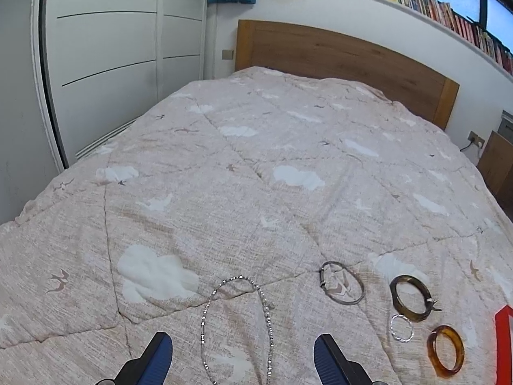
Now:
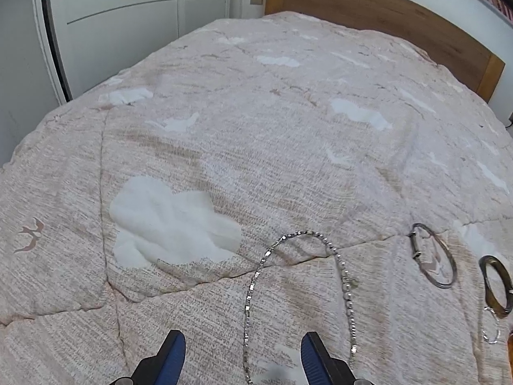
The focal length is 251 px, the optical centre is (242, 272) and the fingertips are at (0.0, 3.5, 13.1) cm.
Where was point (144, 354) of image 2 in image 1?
[143, 351]
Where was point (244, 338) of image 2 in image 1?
[201, 340]
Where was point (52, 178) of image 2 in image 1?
[70, 240]
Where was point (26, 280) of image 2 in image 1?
[59, 311]
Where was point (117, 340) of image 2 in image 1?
[126, 345]
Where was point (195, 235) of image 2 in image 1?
[171, 282]
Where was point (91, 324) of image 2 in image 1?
[109, 336]
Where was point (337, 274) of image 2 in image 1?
[259, 301]
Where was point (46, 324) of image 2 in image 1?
[77, 338]
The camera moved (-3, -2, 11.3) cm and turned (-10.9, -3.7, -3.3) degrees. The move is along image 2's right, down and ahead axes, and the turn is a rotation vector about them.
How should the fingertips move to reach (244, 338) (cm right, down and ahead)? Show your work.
Same point in image 1: (201, 340)
Lens distortion: too large to triangulate
Depth ≈ 15.0 cm
Right of the camera ≈ 0.1 cm
Down from the camera ≈ 4.1 cm
Offset = (right, down, depth) - fingertips = (0.1, 4.1, 15.0) - (0.0, 3.5, 13.1) = (0.1, 0.6, 1.9) cm
Between the fingers? no
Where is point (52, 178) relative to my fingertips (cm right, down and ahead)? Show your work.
Same point in image 1: (70, 240)
Lens distortion: too large to triangulate
Depth ≈ 19.9 cm
Right of the camera ≈ -20.6 cm
Down from the camera ≈ -10.2 cm
Offset = (right, down, depth) - fingertips = (-20.6, -10.2, 19.9) - (0.0, 3.5, 13.1) = (-20.6, -13.7, 6.8) cm
Between the fingers? no
